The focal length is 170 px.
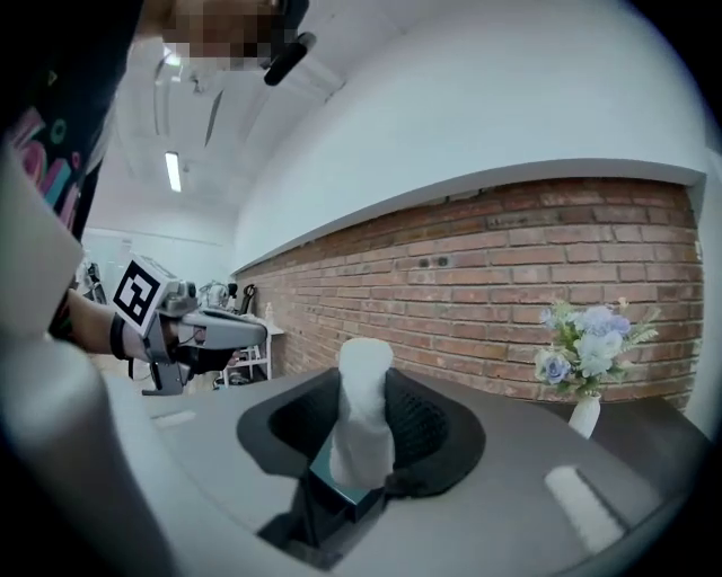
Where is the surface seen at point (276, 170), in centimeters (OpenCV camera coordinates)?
(-94.6, -123.4, 155.2)

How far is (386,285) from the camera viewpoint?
0.708 meters

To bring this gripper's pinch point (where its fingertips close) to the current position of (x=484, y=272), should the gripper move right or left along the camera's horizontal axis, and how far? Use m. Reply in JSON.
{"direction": "right", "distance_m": 0.385}

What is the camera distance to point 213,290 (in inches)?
93.30

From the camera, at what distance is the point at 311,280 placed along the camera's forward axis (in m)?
1.093

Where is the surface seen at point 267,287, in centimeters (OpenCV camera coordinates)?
(-101.8, 5.3, 168.0)

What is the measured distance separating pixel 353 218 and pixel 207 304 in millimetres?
3098

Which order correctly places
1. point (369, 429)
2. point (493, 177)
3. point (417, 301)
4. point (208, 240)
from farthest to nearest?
point (208, 240) > point (417, 301) > point (493, 177) > point (369, 429)

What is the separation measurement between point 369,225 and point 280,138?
2.173 m

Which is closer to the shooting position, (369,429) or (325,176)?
(369,429)

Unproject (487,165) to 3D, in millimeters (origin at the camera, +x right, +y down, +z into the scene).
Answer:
(340, -322, 346)

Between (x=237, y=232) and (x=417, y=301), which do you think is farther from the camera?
(x=237, y=232)

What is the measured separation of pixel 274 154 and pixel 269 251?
59.57 inches

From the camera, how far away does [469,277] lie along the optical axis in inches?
19.50

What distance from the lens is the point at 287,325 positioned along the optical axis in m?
1.303

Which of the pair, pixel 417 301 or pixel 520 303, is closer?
pixel 520 303

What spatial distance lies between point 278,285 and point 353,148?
127.6 cm

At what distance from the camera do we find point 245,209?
2636 mm

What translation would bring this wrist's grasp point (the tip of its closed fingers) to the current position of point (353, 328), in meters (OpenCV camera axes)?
(-0.039, 0.170, 0.706)

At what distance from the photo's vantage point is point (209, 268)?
113.78 inches

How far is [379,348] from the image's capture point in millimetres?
109

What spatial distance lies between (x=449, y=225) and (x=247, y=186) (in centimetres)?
367.0

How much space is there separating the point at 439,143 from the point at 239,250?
3094 millimetres

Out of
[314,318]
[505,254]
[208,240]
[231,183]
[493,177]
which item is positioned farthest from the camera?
[208,240]

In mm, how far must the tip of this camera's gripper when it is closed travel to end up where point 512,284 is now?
542

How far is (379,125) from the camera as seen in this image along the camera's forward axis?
606 millimetres

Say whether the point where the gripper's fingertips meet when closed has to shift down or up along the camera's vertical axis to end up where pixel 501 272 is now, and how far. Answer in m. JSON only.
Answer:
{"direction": "up", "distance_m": 0.086}
